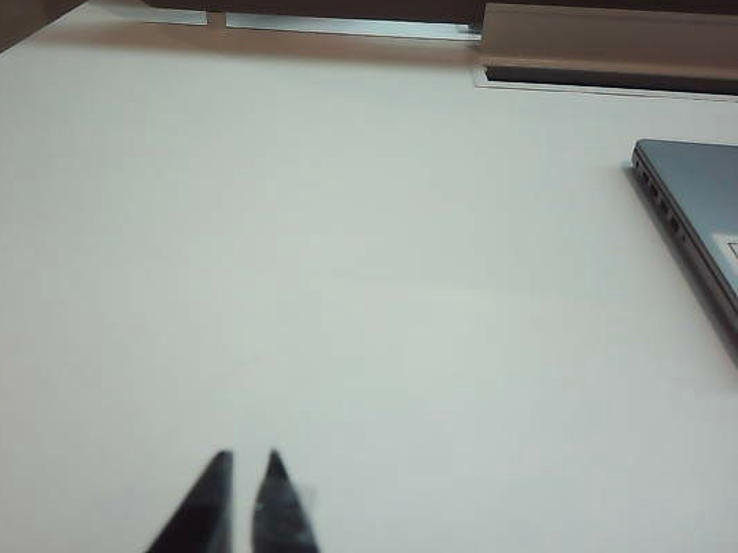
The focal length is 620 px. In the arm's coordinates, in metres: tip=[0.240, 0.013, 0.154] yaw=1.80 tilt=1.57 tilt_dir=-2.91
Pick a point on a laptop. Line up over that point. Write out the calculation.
Laptop: at (687, 179)
Where the gripper would land: below the image
Gap right in the image ≈ 0.259 m
Gap up in the image ≈ 0.324 m
Image right, in the arm's axes = (cos(yaw), sin(yaw)) = (cos(1.80), sin(1.80)) = (-0.227, 0.974)
Image up, in the arm's axes = (-sin(yaw), cos(yaw)) = (-0.974, -0.227)
Move = gap right × image right + gap up × image up = 0.259 × (-0.227, 0.974) + 0.324 × (-0.974, -0.227) = (-0.374, 0.179) m
New position = tip + move = (0.240, 0.013) + (-0.374, 0.179) = (-0.134, 0.192) m
Length of the move = √((-0.374)² + 0.179²) = 0.415 m
Lined up before the move (within 0.02 m)? 0.415 ≥ 0.02, so no
